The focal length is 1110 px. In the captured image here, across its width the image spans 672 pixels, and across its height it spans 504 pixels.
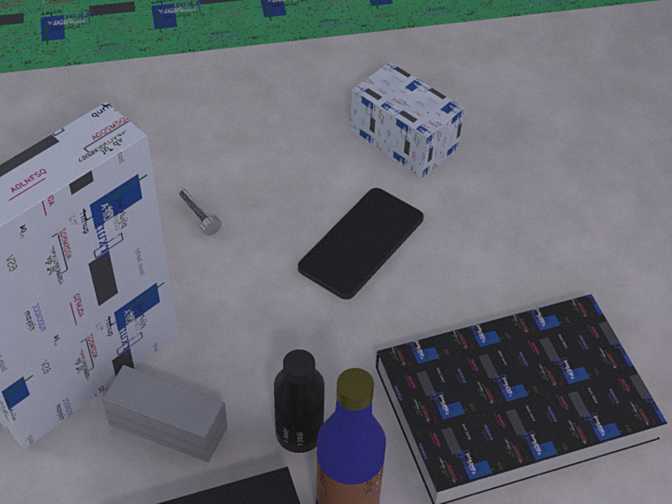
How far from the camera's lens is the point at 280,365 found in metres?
1.177

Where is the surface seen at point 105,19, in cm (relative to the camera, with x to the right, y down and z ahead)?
(-56.2, -56.6, 271.3)

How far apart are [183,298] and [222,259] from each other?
68 mm

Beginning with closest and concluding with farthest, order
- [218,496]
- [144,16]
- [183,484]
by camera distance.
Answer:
1. [218,496]
2. [183,484]
3. [144,16]

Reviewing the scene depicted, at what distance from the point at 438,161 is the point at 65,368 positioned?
1.733 feet

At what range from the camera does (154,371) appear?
1169 millimetres

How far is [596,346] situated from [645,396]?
2.84 inches

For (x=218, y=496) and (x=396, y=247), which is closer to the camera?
(x=218, y=496)

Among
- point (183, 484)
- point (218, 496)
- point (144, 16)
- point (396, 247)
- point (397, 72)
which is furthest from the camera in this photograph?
point (144, 16)

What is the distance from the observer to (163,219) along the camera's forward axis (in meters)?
1.300

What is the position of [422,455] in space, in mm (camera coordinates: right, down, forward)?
(84, 197, 1078)

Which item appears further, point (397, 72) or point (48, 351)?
point (397, 72)

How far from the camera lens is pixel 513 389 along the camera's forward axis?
1.127 meters

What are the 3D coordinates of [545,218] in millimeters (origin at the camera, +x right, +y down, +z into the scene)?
(247, -39, 1314)

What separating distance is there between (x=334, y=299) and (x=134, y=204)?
1.004 feet

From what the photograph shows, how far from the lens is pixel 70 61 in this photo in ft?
8.579

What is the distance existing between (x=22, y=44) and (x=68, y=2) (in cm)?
18.3

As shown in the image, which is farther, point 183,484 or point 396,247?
point 396,247

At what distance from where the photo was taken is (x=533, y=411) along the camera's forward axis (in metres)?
1.112

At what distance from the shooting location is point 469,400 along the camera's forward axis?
111.8cm

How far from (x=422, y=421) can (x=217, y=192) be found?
0.399 m

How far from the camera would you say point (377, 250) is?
1.268m

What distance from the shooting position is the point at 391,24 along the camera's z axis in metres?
2.725
